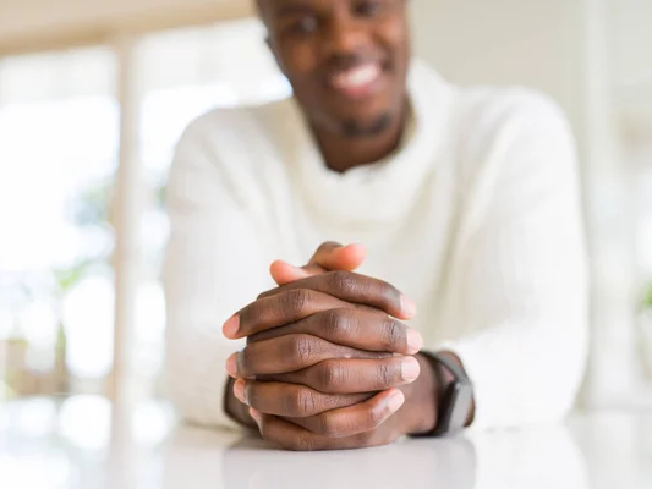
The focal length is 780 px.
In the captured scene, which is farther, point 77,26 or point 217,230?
point 77,26

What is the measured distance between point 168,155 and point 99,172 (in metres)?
0.43

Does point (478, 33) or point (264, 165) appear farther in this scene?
point (478, 33)

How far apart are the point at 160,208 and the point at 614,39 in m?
2.54

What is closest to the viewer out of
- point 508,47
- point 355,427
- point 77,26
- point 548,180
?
point 355,427

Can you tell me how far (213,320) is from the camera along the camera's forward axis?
0.92 m

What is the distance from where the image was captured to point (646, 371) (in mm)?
1558

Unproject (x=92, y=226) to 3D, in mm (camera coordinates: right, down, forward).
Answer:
(-1152, -87, 3883)

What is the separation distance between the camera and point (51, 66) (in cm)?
409

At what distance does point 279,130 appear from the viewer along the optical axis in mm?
1206

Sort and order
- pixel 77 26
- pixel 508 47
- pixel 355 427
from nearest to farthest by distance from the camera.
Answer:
1. pixel 355 427
2. pixel 508 47
3. pixel 77 26

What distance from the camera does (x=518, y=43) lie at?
1.62m

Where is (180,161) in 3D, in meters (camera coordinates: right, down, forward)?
(-0.22, -0.12, 1.17)

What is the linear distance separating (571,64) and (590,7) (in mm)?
123

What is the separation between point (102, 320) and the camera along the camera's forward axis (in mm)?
3677

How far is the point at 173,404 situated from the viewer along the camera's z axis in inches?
38.7

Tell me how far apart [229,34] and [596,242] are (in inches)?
101

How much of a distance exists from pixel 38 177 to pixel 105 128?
20.7 inches

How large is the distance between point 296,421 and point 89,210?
3.46 meters

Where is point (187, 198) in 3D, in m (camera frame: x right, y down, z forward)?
(-0.19, -0.06, 1.10)

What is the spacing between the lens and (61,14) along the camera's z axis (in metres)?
3.77

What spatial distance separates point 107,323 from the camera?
143 inches
